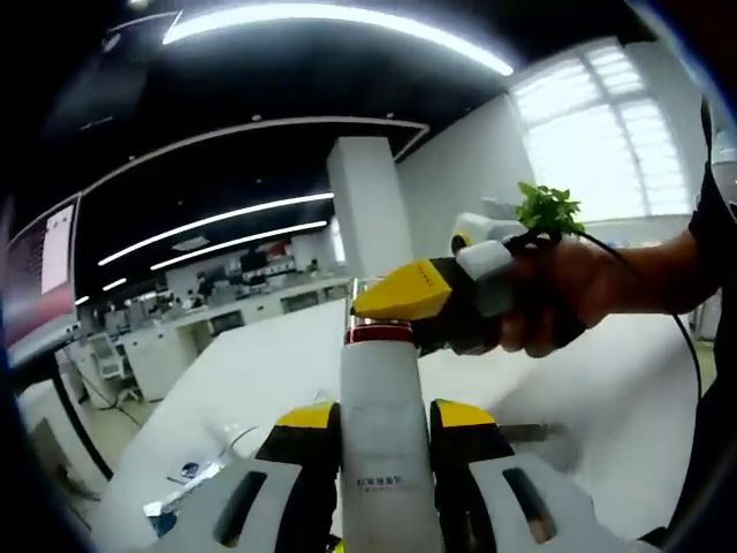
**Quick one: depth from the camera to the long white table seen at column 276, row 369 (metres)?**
0.410 m

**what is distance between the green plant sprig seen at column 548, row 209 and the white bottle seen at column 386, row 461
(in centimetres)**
109.9 cm

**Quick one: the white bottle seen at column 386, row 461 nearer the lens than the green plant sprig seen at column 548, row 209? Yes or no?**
yes

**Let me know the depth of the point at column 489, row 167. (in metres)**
2.514 m

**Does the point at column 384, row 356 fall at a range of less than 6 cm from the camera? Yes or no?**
no

